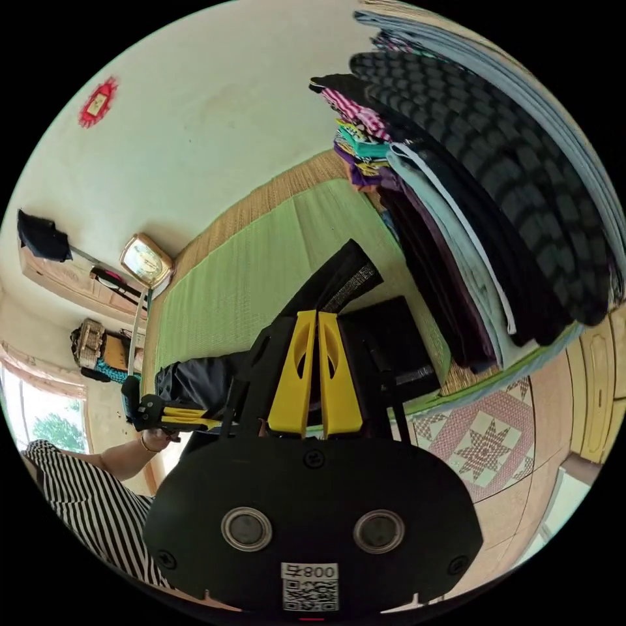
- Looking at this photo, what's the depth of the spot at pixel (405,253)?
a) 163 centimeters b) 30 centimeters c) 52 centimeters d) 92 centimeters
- b
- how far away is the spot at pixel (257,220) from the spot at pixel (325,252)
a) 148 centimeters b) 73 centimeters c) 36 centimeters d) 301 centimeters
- c
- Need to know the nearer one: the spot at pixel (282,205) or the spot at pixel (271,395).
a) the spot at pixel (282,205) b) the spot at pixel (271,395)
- b
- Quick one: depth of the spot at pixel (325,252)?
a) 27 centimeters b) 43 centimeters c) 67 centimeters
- b
